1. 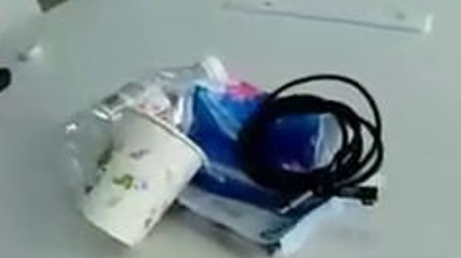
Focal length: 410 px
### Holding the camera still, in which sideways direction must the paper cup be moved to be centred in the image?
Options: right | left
right

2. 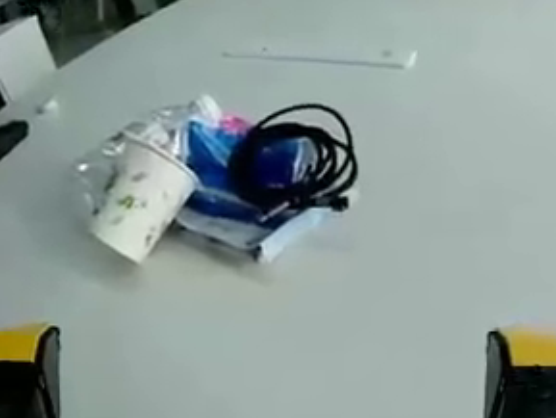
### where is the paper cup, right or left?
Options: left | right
left

